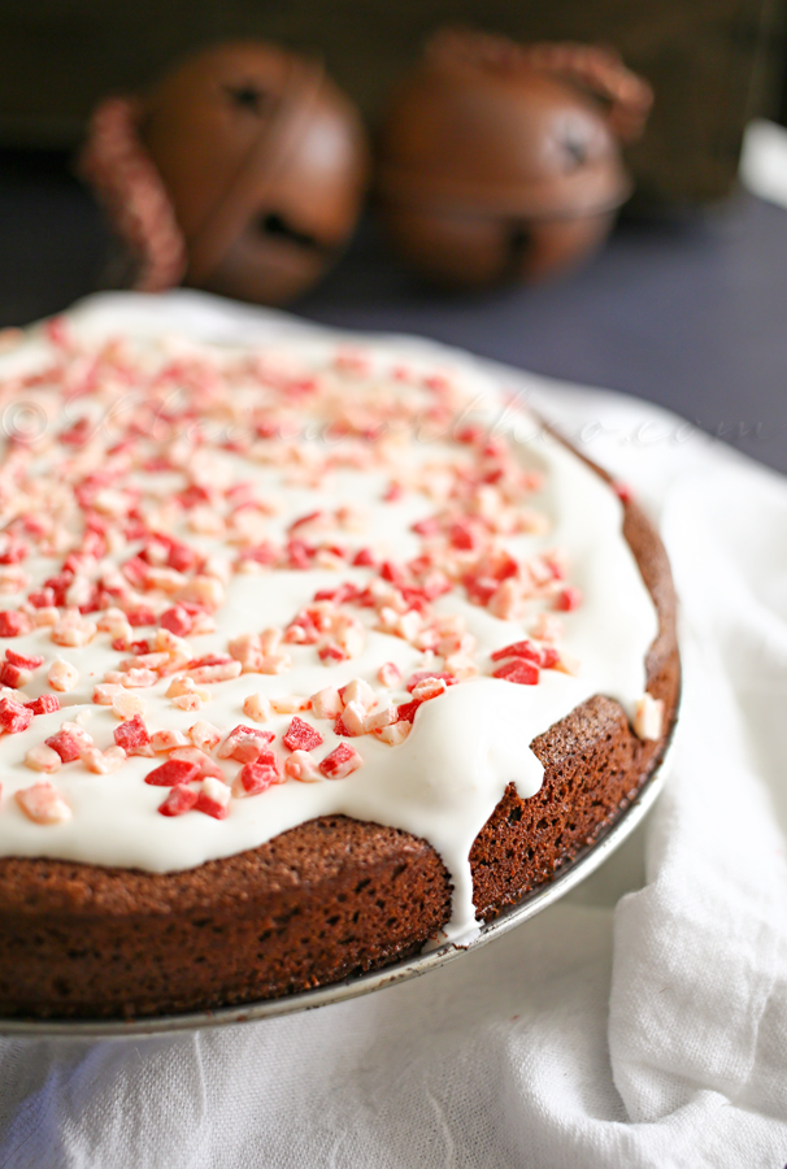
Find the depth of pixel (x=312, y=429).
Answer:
It's 47.7 cm away.
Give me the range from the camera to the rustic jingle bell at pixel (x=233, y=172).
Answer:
It's 59.3 cm away.
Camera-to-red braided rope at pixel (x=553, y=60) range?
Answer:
61.5 cm from the camera.
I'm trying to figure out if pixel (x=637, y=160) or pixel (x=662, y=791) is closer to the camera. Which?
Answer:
Looks like pixel (x=662, y=791).
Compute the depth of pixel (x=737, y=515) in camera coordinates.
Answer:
Somewhere near 48.9 cm.
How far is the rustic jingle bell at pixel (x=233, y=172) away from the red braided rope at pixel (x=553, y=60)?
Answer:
Around 12.1 cm, point to point.
